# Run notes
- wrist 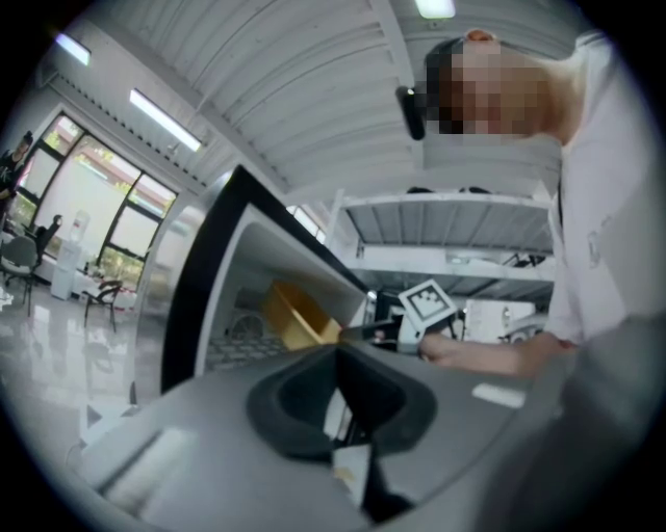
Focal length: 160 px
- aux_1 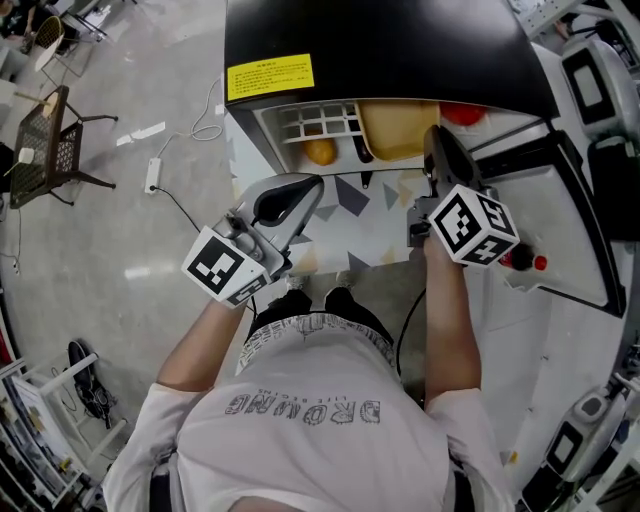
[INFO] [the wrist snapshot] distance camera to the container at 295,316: 0.20 m
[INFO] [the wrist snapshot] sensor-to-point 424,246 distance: 1.27 m
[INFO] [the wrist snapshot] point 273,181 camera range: 2.08 m
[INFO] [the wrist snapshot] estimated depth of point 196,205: 0.11 m
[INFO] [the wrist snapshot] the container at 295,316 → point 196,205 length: 0.17 m
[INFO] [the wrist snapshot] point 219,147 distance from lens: 1.60 m
